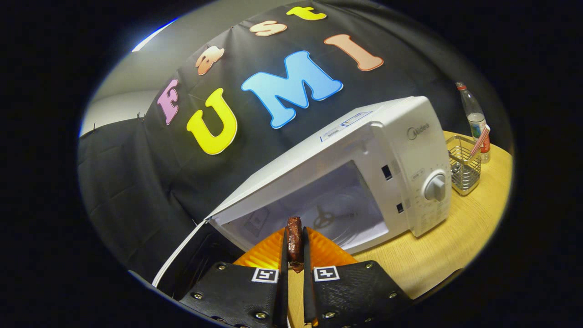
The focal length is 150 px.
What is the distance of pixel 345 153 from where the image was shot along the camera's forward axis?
146 mm

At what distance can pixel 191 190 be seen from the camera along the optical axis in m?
0.72

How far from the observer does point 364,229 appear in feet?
0.80

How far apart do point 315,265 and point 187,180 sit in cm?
89.8

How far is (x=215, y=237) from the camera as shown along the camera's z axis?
216 millimetres

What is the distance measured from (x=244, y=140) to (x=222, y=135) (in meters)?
0.13

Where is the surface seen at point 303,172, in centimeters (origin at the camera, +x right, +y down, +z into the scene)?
(0.8, 0.4, 16.1)

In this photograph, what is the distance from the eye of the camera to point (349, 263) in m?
0.07

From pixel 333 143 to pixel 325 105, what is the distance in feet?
1.54

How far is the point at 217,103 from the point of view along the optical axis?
587 millimetres

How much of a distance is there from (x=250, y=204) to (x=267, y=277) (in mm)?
140

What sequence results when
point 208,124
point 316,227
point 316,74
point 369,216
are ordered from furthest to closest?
point 208,124
point 316,74
point 316,227
point 369,216

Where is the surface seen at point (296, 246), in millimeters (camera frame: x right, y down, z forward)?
(1, 69, 103)

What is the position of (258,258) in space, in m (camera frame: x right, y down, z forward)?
(-0.025, 0.069, 0.082)

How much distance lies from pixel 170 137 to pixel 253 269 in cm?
101.4

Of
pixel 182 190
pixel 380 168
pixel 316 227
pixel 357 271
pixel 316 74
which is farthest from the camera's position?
pixel 182 190

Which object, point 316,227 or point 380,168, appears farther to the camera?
point 316,227

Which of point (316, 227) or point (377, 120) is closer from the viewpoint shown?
point (377, 120)

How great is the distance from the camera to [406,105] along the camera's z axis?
0.10 m

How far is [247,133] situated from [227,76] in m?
0.38

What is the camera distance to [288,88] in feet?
1.71

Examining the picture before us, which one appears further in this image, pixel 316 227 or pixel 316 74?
pixel 316 74

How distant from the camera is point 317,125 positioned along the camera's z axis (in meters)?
0.56
